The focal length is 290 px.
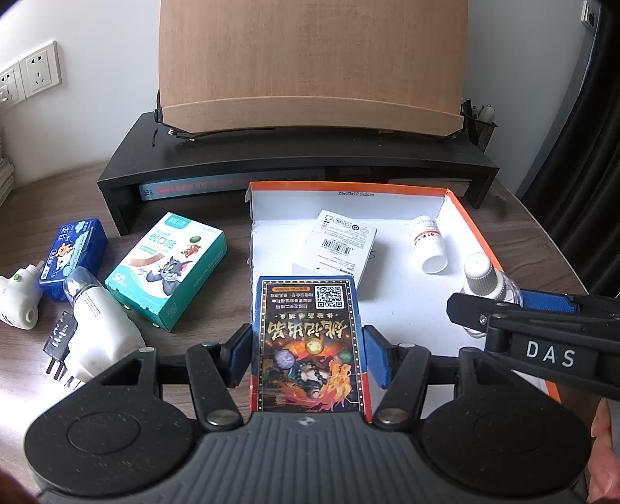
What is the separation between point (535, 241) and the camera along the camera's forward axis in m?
0.349

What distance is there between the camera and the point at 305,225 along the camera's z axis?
1.005 ft

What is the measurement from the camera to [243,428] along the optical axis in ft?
0.183

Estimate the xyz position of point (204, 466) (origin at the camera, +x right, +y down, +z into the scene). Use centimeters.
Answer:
(-2.0, 3.9, 4.2)

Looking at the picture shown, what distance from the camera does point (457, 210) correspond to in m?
0.289

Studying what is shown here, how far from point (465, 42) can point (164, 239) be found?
450mm

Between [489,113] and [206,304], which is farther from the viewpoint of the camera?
[489,113]

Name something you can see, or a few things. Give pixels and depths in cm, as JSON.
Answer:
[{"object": "white pill bottle", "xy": [428, 244], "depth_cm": 26.7}, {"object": "blue tissue pack", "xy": [74, 252], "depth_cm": 21.6}, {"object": "white carton", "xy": [345, 240], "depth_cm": 26.0}, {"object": "black monitor stand", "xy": [295, 155], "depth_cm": 26.8}, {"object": "dark blue card box", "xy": [308, 310], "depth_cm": 15.0}, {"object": "orange tray", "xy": [465, 217], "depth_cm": 27.8}]

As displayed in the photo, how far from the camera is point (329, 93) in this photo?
0.947 ft

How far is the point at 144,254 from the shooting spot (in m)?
0.226

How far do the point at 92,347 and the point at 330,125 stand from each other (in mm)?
314

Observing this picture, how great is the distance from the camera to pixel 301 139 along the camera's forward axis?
0.957 feet

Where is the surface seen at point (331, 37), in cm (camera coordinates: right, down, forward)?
(2.6, -25.4, 24.8)

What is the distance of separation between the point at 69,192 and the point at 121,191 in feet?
0.625

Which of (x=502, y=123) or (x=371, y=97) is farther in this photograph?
(x=502, y=123)

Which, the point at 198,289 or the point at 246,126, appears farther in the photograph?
the point at 246,126

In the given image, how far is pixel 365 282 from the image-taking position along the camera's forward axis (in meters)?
0.264

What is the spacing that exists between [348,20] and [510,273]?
14.21 inches
